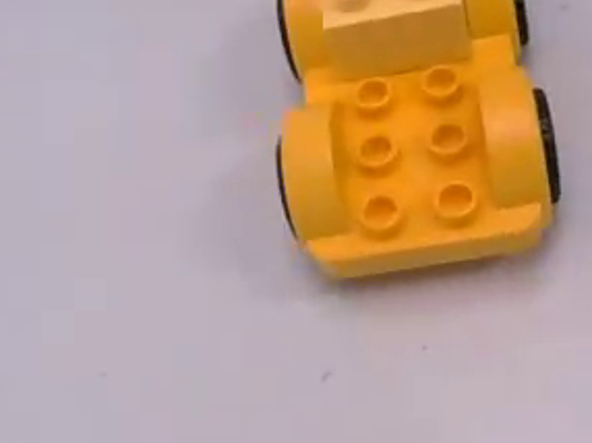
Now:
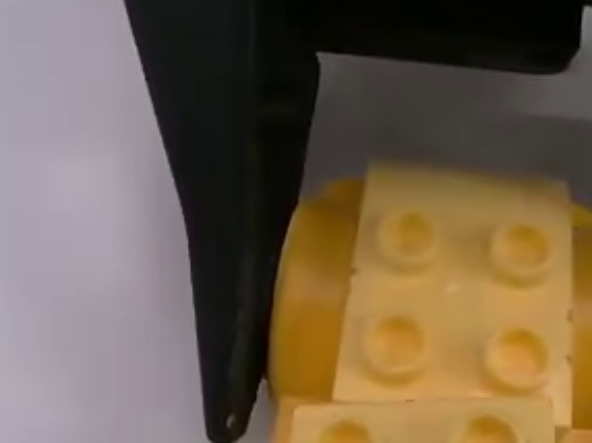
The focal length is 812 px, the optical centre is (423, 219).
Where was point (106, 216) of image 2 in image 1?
[206, 26]
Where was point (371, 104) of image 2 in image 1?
out of view
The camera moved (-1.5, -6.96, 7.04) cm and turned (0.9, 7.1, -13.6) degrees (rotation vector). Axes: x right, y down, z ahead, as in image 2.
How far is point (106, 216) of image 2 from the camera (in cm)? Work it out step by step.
Same point in image 1: (206, 26)
Lens distortion: small
Without the rotation = (206, 26) rotated by (-0.9, -7.1, 13.6) degrees = (149, -27)
Shift in y = -27 - 216 = -243 px
Pixels from centre = -27 - 219 = -246 px
Depth = (focal length × move down - pixels from centre × move ahead) / shift = (812 × (-6.96) - (-246) × 7.04) / (-243) = (-5651.52 - (-1731.84)) / (-243) = -3919.68 / (-243) = 16.1 cm
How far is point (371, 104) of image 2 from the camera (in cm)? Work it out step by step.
Same point in image 1: out of view, so can't triangulate
Depth ≈ 17.8 cm
